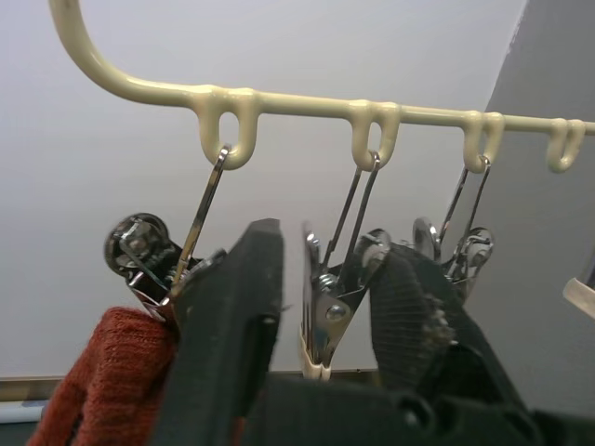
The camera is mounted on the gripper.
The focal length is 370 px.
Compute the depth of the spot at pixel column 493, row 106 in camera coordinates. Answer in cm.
75.3 cm

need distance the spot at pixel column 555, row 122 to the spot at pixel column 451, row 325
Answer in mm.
185 mm

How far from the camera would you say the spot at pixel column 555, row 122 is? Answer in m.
0.197 m

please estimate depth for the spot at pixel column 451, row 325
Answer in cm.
6.9 cm

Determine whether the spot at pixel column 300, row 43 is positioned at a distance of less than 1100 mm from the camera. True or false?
true

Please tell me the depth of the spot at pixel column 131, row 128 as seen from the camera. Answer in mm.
601 mm

